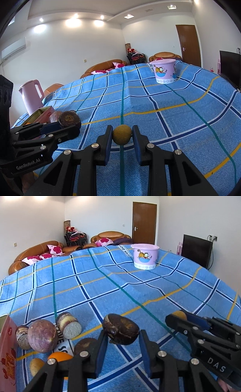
How far off is point 118,269 from the dark brown fruit at 121,331? I need it in metres.
~0.299 meters

How far off is point 71,229 from the blue checked cloth at 108,289? I need it in metres.
~4.199 meters

How far off is point 106,342 from point 107,227? I need it in metres.
~4.314 meters

How far off is point 103,214 from point 202,357? I need it in metres.
~4.467 meters

Camera distance of the dark brown fruit at 121,331? I need it in metres.
~0.098 meters

Quick one: depth of point 107,227? I need it in metres.
~3.570 meters

Point 103,214 or the blue checked cloth at 108,289: which one is farther away from the camera?
point 103,214

point 71,229 vs point 202,357, which is further away
point 71,229

